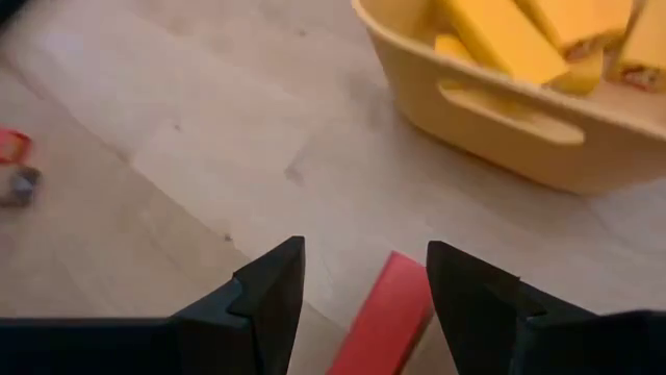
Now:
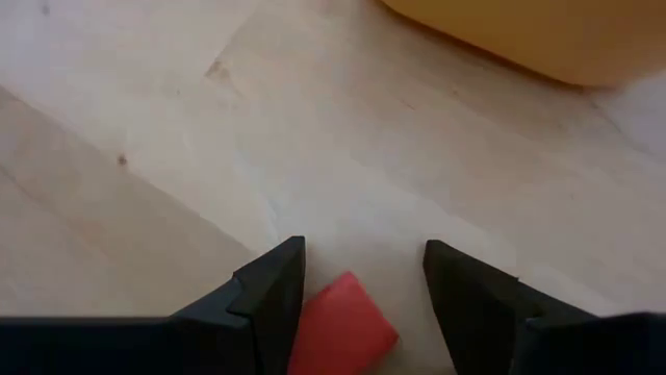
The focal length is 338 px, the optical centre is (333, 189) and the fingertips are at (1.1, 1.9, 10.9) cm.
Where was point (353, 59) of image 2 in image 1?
[389, 164]
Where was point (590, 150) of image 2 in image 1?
[581, 245]
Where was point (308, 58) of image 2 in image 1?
[358, 163]
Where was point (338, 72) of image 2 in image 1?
[379, 174]
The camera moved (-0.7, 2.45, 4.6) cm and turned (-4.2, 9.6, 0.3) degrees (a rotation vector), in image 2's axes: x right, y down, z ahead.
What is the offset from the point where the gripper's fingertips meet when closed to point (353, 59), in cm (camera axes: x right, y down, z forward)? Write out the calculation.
Same point in image 1: (389, 164)
Lens distortion: small
Without the rotation = (389, 164) rotated by (4.2, -9.6, -0.3) degrees = (332, 139)
Disparity in y = 139 - 59 = 80 px
Pixels from centre = 139 - 189 = -50 px
Depth = (focal length · move down - pixels from centre · move ahead) / disparity = (338 · 2.45 - (-50) · 4.6) / 80 = (828.1 - (-230)) / 80 = 1058.1 / 80 = 13.2 cm
Right of the camera = (x - centre x) · depth / focal length = (353 - 333) · 13.2 / 338 = 0.8 cm
Down from the camera = (y - centre y) · depth / focal length = (59 - 189) · 13.2 / 338 = -5.1 cm
From the fingertips = (right, down, depth) - fingertips = (0.8, -5.1, 13.2) - (1.1, 1.9, 10.9) = (-0.3, -7.0, 2.3) cm
Between the fingers? no
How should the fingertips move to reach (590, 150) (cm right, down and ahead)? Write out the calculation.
Same point in image 1: (581, 245)
Lens distortion: small
Without the rotation = (581, 245) rotated by (4.2, -9.6, -0.3) degrees = (501, 215)
Disparity in x = 501 - 590 = -89 px
Pixels from centre = 501 - 333 = 168 px
Depth = (focal length · move right - pixels from centre · move ahead) / disparity = (338 · (-0.7) - 168 · 4.6) / (-89) = (-236.6 - 772.8) / (-89) = -1009.4 / (-89) = 11.3 cm
Right of the camera = (x - centre x) · depth / focal length = (590 - 333) · 11.3 / 338 = 8.6 cm
Down from the camera = (y - centre y) · depth / focal length = (150 - 189) · 11.3 / 338 = -1.3 cm
From the fingertips = (right, down, depth) - fingertips = (8.6, -1.3, 11.3) - (1.1, 1.9, 10.9) = (7.5, -3.2, 0.4) cm
Between the fingers? no
